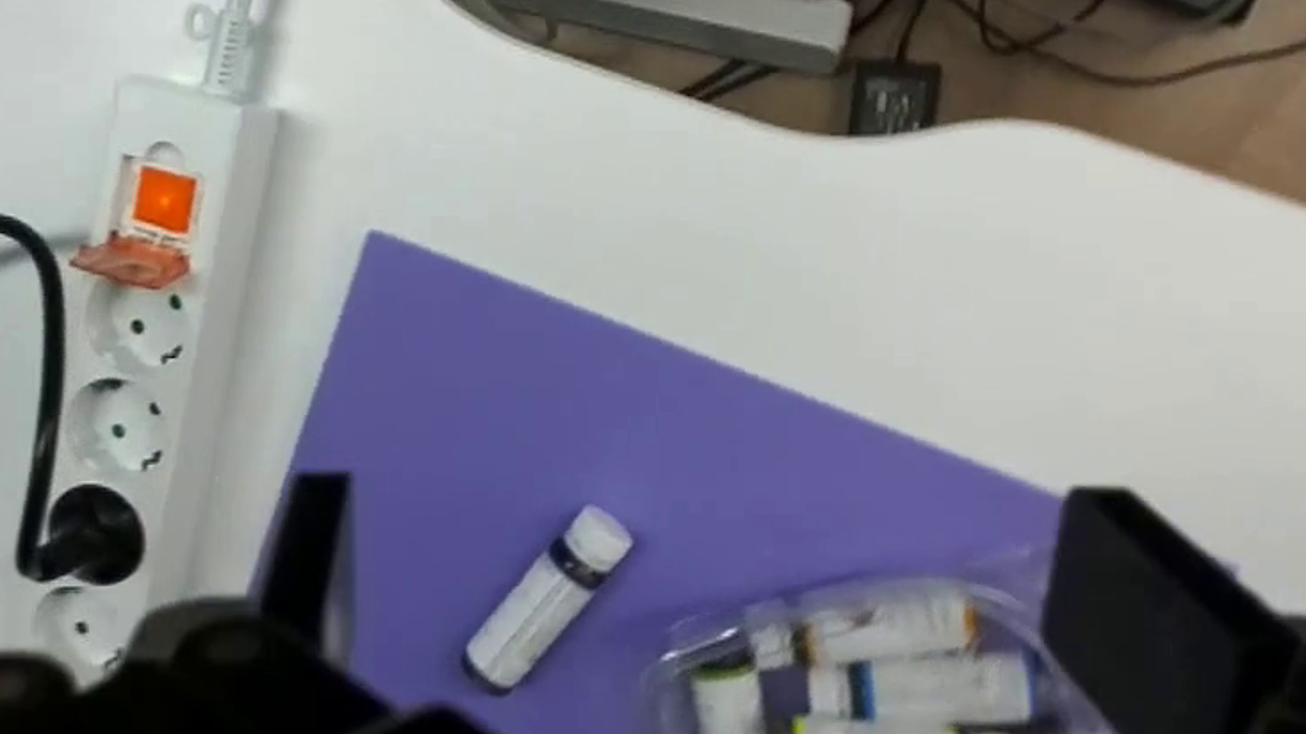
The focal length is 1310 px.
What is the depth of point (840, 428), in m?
0.469
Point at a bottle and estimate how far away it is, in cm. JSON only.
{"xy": [567, 574], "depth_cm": 47.7}
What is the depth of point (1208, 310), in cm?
43.7
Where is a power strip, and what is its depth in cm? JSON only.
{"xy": [154, 298], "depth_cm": 48.1}
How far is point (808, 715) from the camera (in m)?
0.473
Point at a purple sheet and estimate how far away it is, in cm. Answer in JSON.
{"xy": [503, 410], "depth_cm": 49.4}
